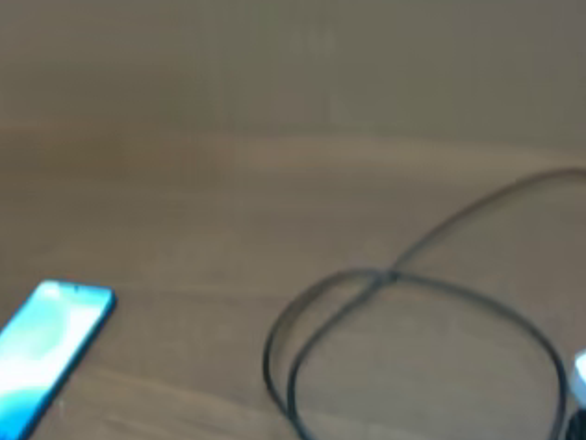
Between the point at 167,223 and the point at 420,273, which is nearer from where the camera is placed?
the point at 420,273

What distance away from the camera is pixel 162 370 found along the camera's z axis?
0.436m

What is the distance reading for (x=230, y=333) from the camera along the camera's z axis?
462 mm

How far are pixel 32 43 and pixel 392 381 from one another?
625 mm

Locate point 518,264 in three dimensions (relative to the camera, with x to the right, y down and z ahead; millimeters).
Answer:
(184, 36, 499)

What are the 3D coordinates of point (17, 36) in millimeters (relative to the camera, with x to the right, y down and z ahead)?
(-353, -236, 755)

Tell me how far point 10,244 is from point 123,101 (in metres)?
0.268

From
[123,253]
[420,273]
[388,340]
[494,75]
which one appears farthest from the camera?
[494,75]

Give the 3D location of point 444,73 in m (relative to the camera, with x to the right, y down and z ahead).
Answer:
(0.156, -0.152, 0.629)

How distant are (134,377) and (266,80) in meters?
0.385

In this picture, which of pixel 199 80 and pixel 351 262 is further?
pixel 199 80

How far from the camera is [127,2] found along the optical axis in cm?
68.5

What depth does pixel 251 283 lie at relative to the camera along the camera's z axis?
505 millimetres

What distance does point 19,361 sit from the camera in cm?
44.3

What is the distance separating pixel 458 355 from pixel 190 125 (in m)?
0.452

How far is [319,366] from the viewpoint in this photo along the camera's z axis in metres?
0.430

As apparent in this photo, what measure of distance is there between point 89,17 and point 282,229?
0.375 metres

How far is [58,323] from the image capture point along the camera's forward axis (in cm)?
47.1

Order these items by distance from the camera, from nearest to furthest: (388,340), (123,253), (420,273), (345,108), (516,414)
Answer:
(516,414) → (388,340) → (420,273) → (123,253) → (345,108)

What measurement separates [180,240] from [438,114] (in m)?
0.309

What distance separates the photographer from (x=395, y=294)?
0.483 metres

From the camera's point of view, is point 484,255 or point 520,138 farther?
point 520,138

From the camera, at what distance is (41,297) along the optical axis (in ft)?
1.631
